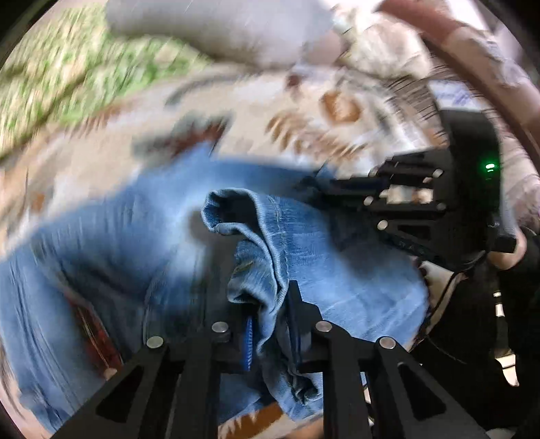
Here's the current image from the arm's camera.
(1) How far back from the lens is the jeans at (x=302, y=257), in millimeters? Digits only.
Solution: 134
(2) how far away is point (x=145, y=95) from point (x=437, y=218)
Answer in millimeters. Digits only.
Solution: 431
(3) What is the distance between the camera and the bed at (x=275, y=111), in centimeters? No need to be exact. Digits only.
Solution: 32
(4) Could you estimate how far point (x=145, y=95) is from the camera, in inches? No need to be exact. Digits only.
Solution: 11
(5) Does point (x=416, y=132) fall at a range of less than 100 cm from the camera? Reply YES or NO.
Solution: YES
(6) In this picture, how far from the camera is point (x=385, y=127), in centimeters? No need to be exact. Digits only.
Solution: 35
